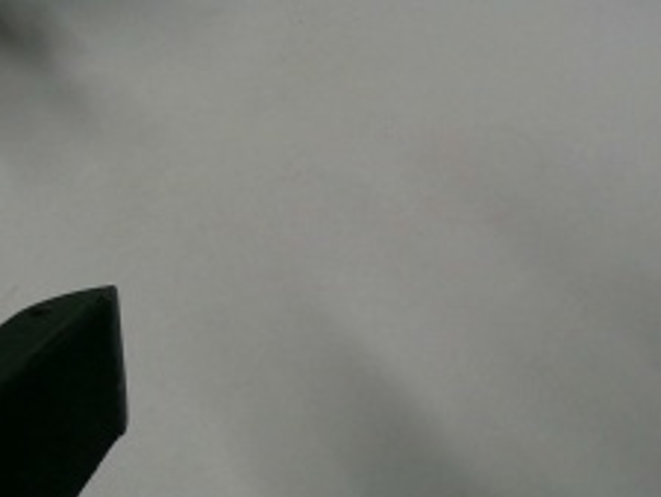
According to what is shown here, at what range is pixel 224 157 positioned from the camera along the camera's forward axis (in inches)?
9.25

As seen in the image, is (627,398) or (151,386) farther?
(151,386)

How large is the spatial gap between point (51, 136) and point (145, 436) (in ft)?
0.500

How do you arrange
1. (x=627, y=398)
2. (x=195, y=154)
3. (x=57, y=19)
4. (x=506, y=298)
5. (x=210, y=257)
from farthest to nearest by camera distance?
(x=57, y=19), (x=195, y=154), (x=210, y=257), (x=506, y=298), (x=627, y=398)

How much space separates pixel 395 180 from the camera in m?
0.204

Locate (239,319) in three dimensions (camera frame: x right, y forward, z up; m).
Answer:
(-0.027, 0.192, -0.021)

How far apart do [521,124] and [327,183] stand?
65 millimetres

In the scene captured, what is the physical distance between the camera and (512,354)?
0.160 m

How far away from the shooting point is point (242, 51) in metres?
0.268

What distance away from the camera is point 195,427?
0.578 feet

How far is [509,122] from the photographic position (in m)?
0.203

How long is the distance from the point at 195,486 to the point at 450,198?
0.109 metres

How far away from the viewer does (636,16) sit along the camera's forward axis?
213mm

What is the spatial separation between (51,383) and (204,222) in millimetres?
147

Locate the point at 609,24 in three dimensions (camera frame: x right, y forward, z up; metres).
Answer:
(0.096, 0.214, 0.077)

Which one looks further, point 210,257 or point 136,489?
point 210,257

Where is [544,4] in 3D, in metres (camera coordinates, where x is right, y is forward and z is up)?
(0.078, 0.230, 0.089)

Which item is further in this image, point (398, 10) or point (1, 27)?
point (1, 27)

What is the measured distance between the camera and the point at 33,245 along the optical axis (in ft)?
0.782

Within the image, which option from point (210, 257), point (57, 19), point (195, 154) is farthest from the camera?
point (57, 19)

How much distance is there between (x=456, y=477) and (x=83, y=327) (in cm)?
9.9

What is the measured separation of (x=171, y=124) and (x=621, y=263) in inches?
6.82

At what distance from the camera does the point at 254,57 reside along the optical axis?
0.863 feet
